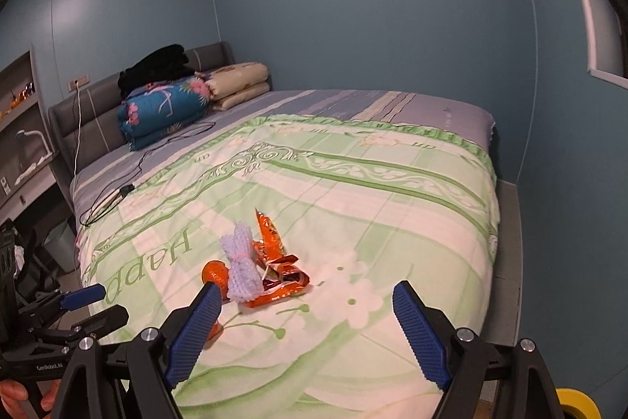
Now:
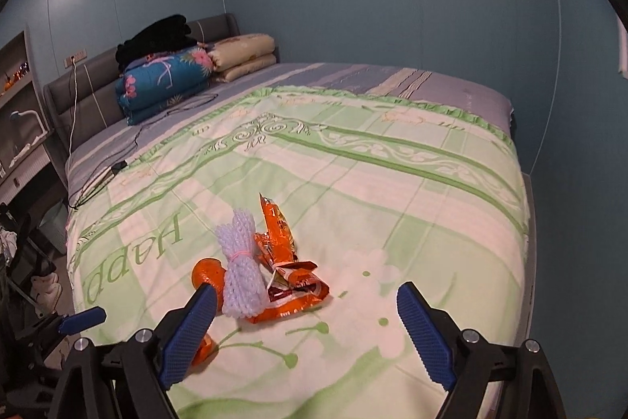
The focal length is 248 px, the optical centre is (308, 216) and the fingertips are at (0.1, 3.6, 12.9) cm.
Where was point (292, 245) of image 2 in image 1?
[282, 249]
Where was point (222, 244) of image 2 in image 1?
[225, 250]
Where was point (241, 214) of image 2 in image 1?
[241, 225]
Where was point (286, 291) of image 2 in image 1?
[276, 282]
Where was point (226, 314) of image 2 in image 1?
[230, 299]
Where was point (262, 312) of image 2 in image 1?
[258, 297]
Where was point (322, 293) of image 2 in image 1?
[304, 282]
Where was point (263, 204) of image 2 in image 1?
[258, 217]
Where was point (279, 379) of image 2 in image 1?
[270, 348]
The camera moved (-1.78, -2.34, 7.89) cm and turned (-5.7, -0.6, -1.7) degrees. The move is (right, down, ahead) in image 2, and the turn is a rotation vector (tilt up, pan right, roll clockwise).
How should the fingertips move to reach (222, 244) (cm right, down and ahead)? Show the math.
In image 1: (225, 250)
Lens distortion: small
Corrected for the turn = (225, 250) rotated by (5.7, 0.6, 1.7) degrees = (228, 223)
Disparity in y = 223 − 244 = -21 px
Pixels from centre = 223 − 216 = 7 px
Depth = (focal length × move down − pixels from centre × move ahead) ÷ disparity = (248 × (-2.34) − 7 × 7.89) ÷ (-21) = (-580.32 − 55.23) ÷ (-21) = -635.55 ÷ (-21) = 30.3 cm
Right of the camera ≈ -11.0 cm
Down from the camera ≈ 3.6 cm
From the fingertips = (right, down, depth) − fingertips = (-11.0, 3.6, 30.3) − (0.1, 3.6, 12.9) = (-11.1, 0.0, 17.4) cm
Between the fingers? no
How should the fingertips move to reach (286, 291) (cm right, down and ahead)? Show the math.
In image 1: (276, 282)
Lens distortion: small
Corrected for the turn = (276, 282) rotated by (5.7, 0.6, 1.7) degrees = (278, 255)
Disparity in y = 255 − 291 = -36 px
Pixels from centre = 255 − 216 = 39 px
Depth = (focal length × move down − pixels from centre × move ahead) ÷ disparity = (248 × (-2.34) − 39 × 7.89) ÷ (-36) = (-580.32 − 307.71) ÷ (-36) = -888.03 ÷ (-36) = 24.7 cm
Right of the camera ≈ -2.2 cm
Down from the camera ≈ 7.7 cm
From the fingertips = (right, down, depth) − fingertips = (-2.2, 7.7, 24.7) − (0.1, 3.6, 12.9) = (-2.3, 4.1, 11.8) cm
Between the fingers? no
